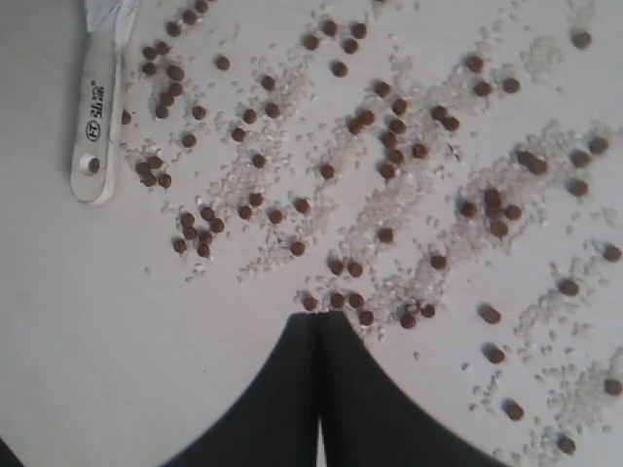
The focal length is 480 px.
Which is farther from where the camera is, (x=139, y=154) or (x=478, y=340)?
(x=139, y=154)

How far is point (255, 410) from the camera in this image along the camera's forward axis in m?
0.076

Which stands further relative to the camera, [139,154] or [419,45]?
[139,154]

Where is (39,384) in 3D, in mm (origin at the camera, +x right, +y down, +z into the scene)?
(-169, 107, 303)

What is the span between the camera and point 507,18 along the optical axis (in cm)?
24.5

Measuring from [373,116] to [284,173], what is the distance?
5.8 cm

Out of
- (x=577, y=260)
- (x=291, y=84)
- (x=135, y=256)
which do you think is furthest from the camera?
(x=135, y=256)

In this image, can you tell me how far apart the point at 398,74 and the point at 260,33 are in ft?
0.269

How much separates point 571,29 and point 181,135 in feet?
0.702

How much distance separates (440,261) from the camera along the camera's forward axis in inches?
9.85

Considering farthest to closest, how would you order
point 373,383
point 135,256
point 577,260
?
1. point 135,256
2. point 577,260
3. point 373,383

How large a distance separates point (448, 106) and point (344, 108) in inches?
2.15

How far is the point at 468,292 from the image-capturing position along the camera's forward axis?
248 mm

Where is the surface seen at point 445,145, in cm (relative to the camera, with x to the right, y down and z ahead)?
(7.0, -3.6, 25.0)

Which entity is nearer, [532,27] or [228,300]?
[532,27]

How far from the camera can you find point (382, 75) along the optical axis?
25.8 cm

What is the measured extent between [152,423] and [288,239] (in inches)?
5.39

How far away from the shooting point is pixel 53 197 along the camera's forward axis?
303mm

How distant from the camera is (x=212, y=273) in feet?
0.915

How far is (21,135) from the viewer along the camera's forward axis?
0.308m

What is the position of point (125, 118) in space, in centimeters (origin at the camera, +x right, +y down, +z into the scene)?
(-11.1, -5.8, 29.2)

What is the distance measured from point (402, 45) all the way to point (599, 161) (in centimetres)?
11.3

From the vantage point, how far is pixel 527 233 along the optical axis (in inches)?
9.51
